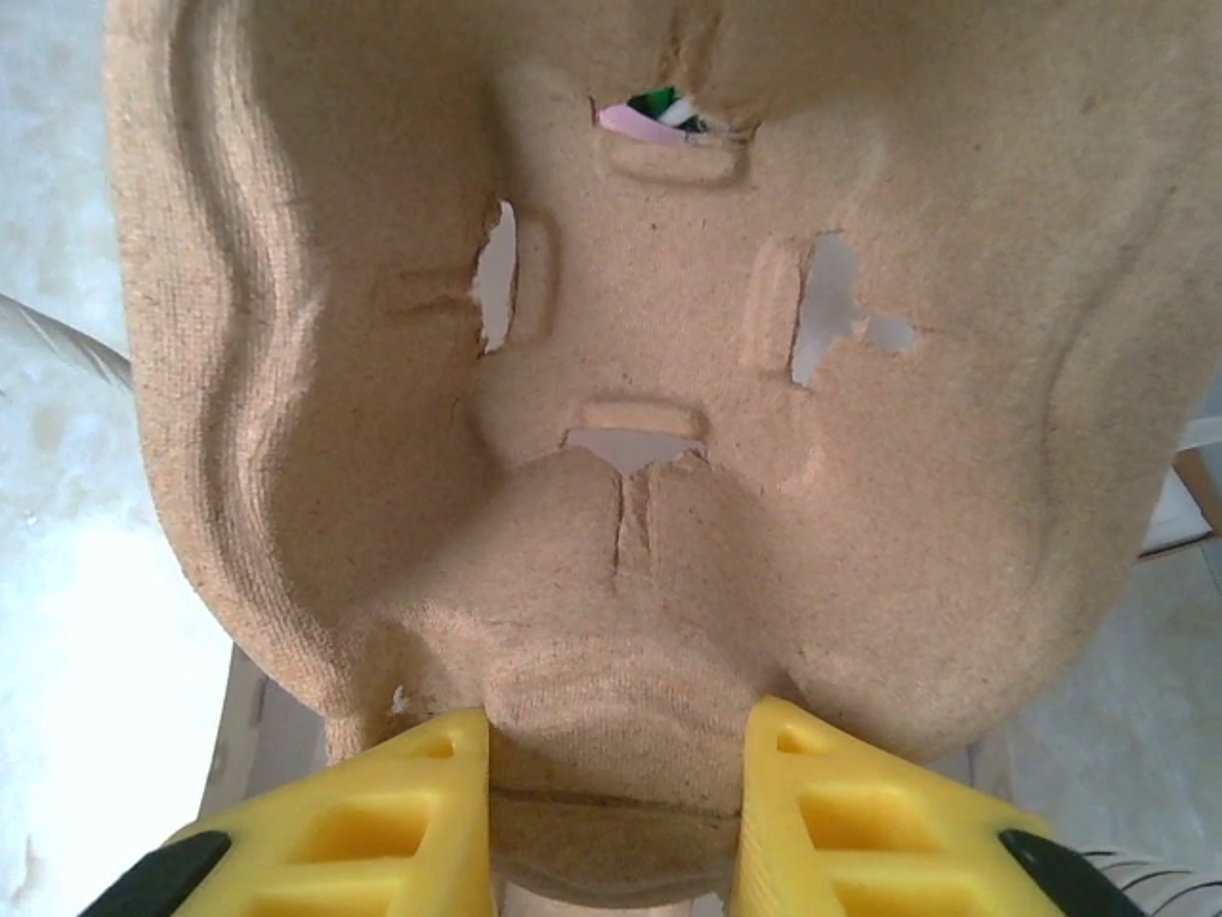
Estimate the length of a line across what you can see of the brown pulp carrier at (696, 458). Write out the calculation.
Physical size ≈ 10.0 cm
Edge pixels: (146, 458), (1169, 458)
Size in pixels = 1169 − 146 = 1023 px
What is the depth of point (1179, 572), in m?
0.428
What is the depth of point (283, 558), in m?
0.078
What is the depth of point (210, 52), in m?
0.062
